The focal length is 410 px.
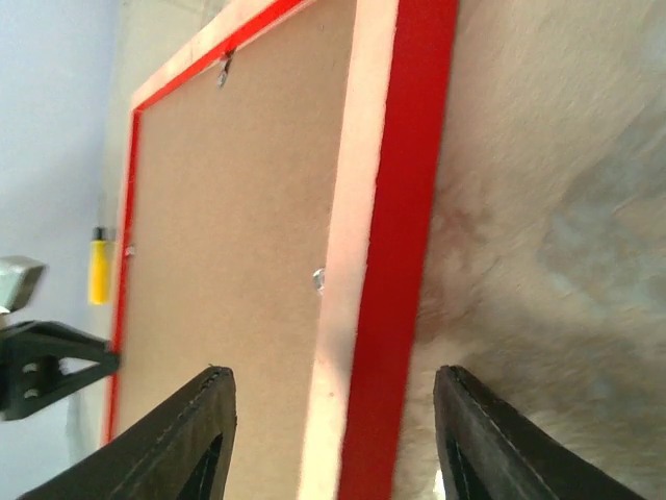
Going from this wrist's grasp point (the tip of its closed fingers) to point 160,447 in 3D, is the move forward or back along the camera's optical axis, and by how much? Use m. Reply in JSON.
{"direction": "back", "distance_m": 0.031}

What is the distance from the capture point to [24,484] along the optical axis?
2.437ft

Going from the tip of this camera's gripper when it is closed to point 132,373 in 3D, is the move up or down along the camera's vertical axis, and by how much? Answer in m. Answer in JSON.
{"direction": "down", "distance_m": 0.071}

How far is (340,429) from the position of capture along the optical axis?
102 millimetres

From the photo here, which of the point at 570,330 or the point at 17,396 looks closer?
the point at 570,330

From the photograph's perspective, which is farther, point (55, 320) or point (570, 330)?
point (55, 320)

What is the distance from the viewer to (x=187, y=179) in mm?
241

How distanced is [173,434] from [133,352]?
1.008 feet

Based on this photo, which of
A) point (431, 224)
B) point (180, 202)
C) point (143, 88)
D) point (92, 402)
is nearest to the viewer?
point (431, 224)

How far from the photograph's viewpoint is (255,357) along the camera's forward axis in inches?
6.44

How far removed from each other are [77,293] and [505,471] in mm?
796

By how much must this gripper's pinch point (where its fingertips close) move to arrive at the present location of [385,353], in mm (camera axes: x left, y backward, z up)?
(-13, -7, 7)

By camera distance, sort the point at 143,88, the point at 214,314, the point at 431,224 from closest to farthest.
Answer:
the point at 431,224 < the point at 214,314 < the point at 143,88

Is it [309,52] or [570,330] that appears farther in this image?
[309,52]

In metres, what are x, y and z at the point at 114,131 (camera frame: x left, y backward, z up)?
(0.295, -0.547, 0.157)

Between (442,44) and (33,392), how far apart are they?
1.299 feet

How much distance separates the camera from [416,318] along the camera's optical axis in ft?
0.339

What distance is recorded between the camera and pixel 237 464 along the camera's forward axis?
6.73 inches

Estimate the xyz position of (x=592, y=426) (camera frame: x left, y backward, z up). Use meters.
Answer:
(-0.046, -0.071, -0.032)

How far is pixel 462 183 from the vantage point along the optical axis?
96 mm

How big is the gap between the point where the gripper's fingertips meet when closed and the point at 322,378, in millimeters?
10

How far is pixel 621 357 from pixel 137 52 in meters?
0.515

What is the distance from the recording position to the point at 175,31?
1.043 feet

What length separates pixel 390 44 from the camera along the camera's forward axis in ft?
0.313

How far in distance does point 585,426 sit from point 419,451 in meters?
0.043

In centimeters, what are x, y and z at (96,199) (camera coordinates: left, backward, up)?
(40.3, -68.7, 8.2)

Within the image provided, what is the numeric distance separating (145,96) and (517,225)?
0.304 meters
